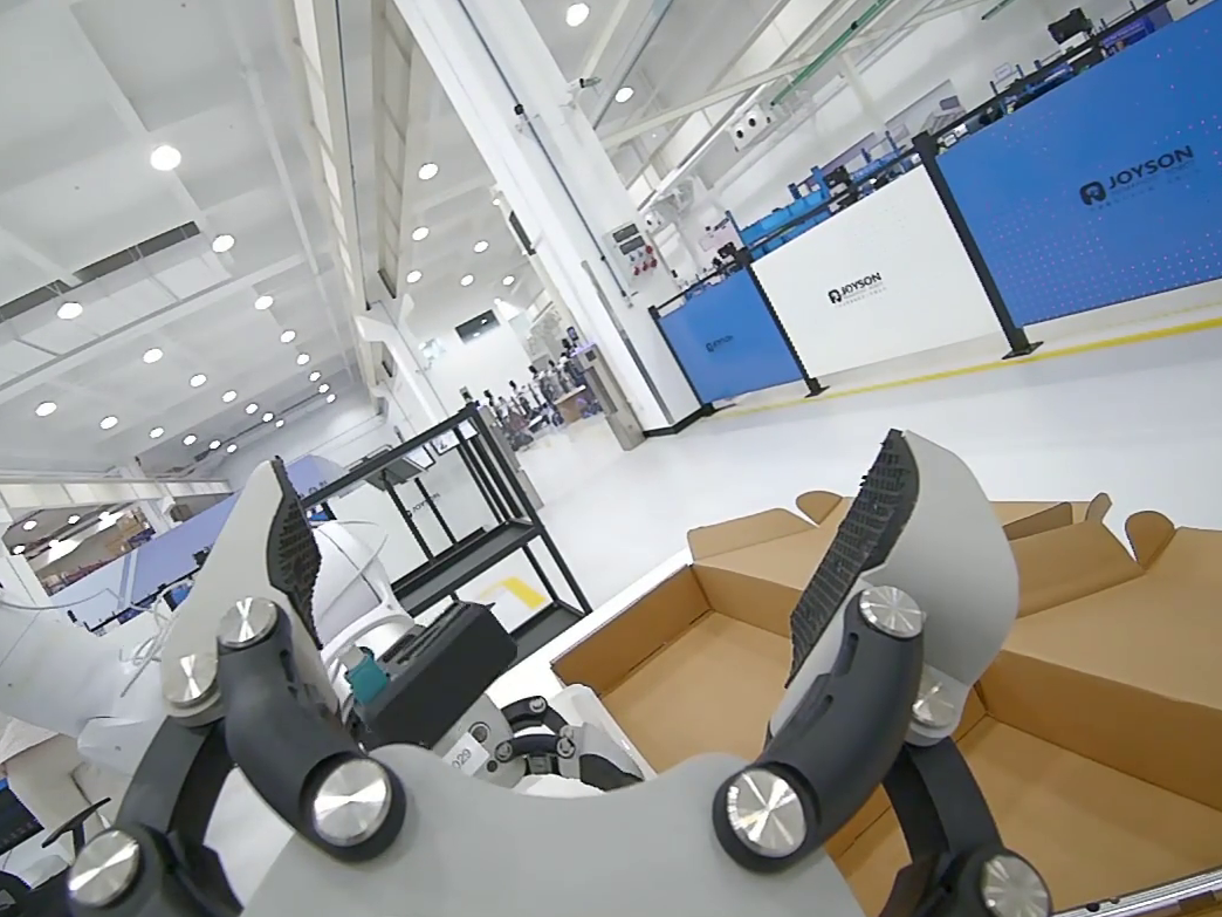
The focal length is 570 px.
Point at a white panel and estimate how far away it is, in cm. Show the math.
Pixel: (870, 284)
Endpoints: (784, 331), (962, 244)
Span in the image = sqrt((962 - 784)**2 + (331 - 244)**2) = 198 px
Real span ~ 102.4 cm
Depth = focal length * real span / span in the image = 570 * 102.4 / 198 = 294.8 cm
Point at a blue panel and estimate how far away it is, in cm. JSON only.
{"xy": [1151, 175], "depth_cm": 182.7}
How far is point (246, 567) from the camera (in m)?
0.09
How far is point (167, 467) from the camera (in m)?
5.64
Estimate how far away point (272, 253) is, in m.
5.08
